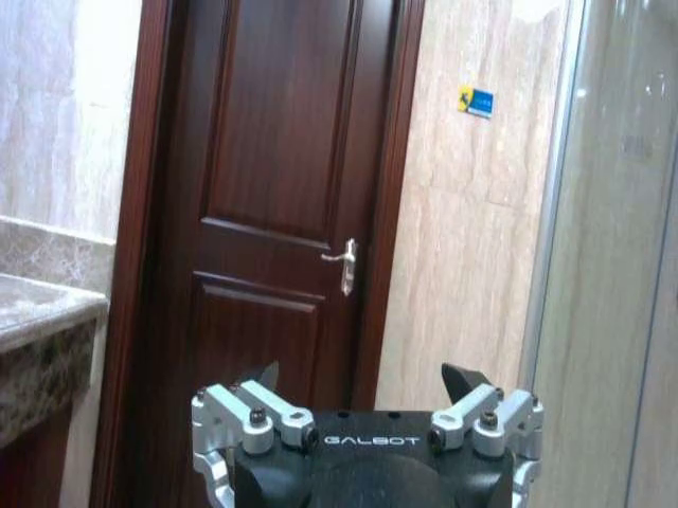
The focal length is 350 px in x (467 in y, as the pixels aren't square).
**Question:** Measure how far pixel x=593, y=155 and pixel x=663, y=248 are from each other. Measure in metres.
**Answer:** about 0.341 m

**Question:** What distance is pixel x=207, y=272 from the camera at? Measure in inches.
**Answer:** about 45.2 in

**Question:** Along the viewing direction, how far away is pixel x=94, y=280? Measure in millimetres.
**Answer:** about 1023 mm

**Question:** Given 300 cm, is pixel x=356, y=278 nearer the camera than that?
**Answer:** yes

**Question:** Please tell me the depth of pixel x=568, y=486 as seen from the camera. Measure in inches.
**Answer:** about 37.4 in

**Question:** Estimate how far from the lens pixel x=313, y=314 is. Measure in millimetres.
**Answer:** about 1200 mm

